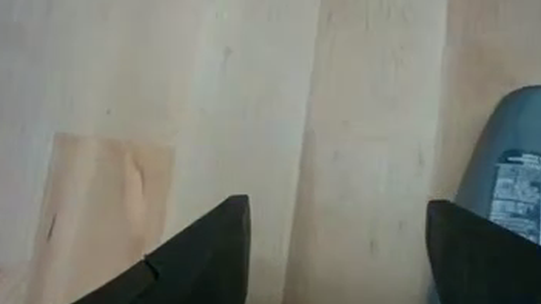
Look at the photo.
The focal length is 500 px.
Q: Estimate the left/right move needed to align the gripper with the grey oval bottle at pixel (534, 182). [cm] Round it. Reply in plain English.
A: 6 cm to the right, approximately.
Q: Along the approach axis, how far is the grey oval bottle at pixel (534, 182) ahead of the jaws in cm? Round it. Reply in plain English.
A: The grey oval bottle at pixel (534, 182): 4 cm.
